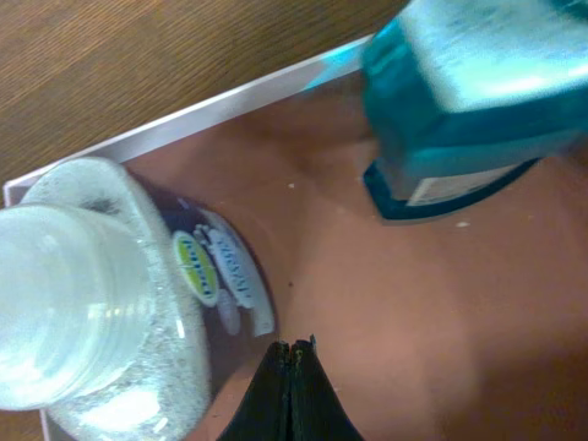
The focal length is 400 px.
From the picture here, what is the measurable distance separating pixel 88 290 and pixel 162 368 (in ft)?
0.085

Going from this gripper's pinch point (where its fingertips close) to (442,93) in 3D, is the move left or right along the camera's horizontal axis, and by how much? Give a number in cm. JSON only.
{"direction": "right", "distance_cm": 2.7}

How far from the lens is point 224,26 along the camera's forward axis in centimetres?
23.0

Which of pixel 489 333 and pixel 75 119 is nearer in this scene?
pixel 489 333

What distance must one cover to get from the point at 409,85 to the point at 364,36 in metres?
0.154

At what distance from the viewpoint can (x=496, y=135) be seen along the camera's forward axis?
0.261 ft

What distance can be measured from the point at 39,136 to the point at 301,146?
0.166 m

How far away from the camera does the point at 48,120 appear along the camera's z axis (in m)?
0.245

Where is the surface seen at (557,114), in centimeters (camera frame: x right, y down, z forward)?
(4.9, -2.0, 7.3)

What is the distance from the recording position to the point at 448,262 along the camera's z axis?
0.184 meters

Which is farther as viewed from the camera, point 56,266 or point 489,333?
point 489,333

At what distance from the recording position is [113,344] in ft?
0.271

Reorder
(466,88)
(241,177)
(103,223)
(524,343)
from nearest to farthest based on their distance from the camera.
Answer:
(466,88) < (103,223) < (524,343) < (241,177)

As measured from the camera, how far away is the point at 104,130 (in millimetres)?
236

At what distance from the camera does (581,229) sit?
0.175 metres

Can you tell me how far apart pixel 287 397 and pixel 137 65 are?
0.751 feet

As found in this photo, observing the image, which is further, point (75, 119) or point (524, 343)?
point (75, 119)

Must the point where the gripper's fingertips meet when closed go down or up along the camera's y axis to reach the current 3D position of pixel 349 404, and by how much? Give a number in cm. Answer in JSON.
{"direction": "down", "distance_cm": 5.1}

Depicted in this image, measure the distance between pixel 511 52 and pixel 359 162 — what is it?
0.444 ft

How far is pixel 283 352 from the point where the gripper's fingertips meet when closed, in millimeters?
10

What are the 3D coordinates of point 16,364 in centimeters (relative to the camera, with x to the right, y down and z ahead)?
(-5.0, 2.6, 7.1)

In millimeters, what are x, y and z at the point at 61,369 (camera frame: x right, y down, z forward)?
(-44, 28, 75)

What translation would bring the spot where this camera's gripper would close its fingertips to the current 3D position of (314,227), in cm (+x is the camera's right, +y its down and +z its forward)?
(1.1, -3.1, 10.4)

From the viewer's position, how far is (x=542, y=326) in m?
0.173

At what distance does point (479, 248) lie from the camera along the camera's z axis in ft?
0.599

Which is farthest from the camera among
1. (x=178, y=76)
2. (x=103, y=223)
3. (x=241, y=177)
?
(x=178, y=76)
